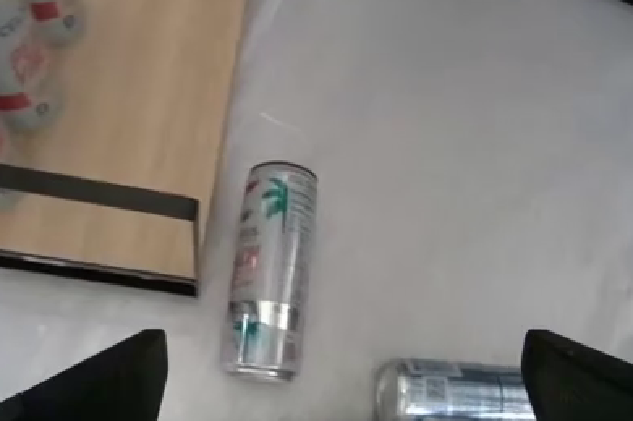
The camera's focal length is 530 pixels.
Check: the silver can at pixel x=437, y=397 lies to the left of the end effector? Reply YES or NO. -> NO
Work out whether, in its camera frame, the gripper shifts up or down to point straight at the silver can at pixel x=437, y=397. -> down
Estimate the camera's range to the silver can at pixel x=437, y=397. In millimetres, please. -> 366 mm
